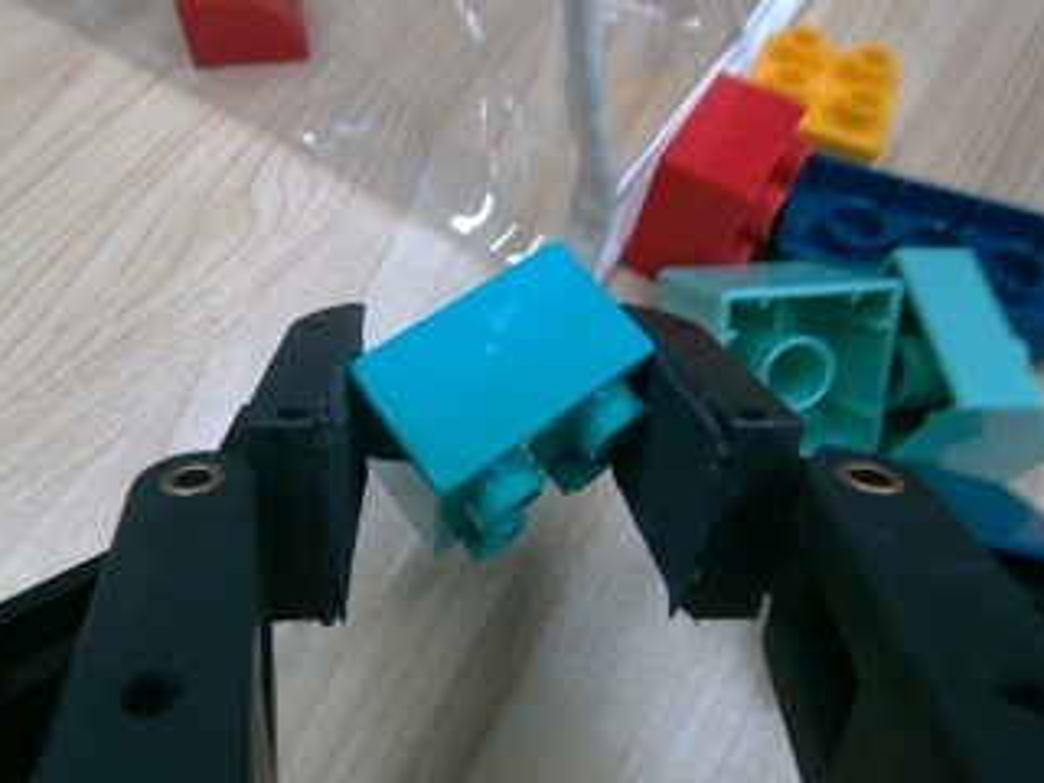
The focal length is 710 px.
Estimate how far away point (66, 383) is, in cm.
14.3
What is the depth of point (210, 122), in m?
0.183
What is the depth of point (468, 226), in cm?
16.5
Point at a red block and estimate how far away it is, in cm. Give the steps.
Pixel: (732, 158)
Endpoints: (659, 159), (774, 214)
Size in pixels = √((774 − 659)² + (214 − 159)²) = 127 px
Physical size ≈ 2.4 cm
Depth = focal length × physical size / size in pixels = 710 × 2.4 / 127 = 13.4 cm
